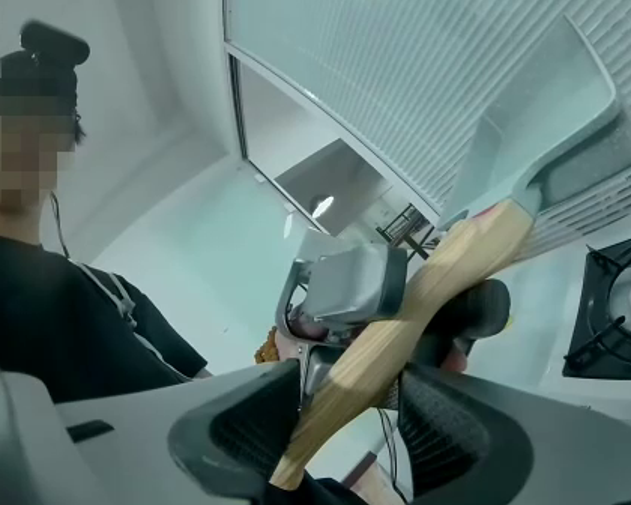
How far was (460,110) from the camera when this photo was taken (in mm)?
474

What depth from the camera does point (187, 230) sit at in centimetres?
156.3

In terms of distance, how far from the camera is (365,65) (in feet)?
1.877

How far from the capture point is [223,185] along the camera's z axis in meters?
1.686

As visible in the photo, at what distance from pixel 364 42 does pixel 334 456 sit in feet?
7.674

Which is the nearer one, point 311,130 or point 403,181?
point 403,181

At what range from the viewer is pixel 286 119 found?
166.4 cm

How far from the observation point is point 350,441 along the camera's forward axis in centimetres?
145.3

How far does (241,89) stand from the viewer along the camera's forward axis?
3.809 feet

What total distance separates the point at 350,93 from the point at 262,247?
1.146 m

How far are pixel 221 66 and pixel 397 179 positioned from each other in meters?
1.153

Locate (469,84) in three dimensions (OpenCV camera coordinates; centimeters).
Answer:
(37.0, -42.2, 41.1)

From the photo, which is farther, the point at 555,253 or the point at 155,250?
the point at 155,250

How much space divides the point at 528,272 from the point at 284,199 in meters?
1.563

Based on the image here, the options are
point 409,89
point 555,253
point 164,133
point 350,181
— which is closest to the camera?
point 555,253

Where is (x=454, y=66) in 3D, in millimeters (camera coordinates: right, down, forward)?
(330, -465, 406)

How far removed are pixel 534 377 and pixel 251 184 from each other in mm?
1847

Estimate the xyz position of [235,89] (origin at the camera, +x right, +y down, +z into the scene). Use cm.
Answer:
(-49.3, -94.7, 115.5)

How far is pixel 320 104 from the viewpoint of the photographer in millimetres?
800

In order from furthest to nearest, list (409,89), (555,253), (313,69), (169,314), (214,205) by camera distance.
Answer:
(214,205), (169,314), (313,69), (409,89), (555,253)

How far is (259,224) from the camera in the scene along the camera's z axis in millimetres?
1632

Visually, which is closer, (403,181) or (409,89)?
(409,89)

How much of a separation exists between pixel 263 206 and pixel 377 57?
4.239 feet
